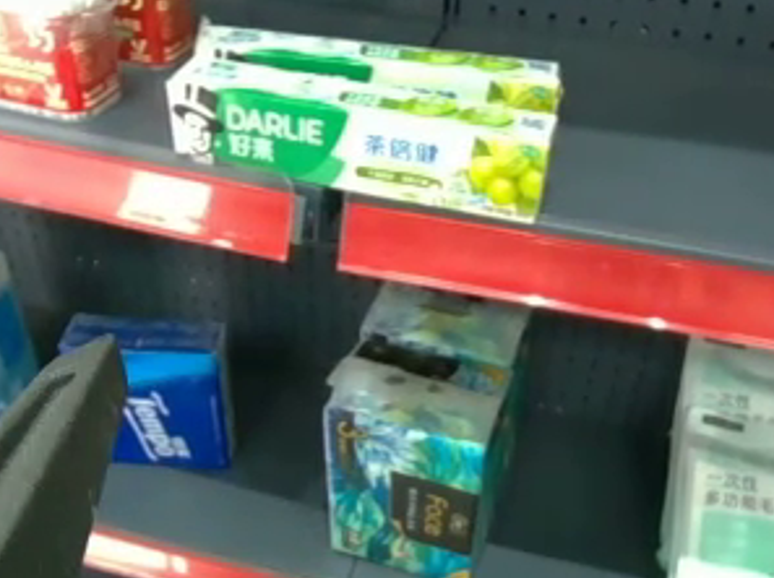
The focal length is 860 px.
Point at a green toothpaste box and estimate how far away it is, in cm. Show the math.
Location: (478, 79)
Opposite edges: (198, 48), (558, 88)
Size in pixels = √((558 - 198)² + (88 - 48)²) = 362 px
Real size ≈ 21.9 cm
Distance from the camera = focal length × real size / size in pixels = 860 × 21.9 / 362 = 52.0 cm
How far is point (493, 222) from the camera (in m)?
0.485
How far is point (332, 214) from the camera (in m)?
0.515
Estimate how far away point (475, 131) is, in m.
0.462
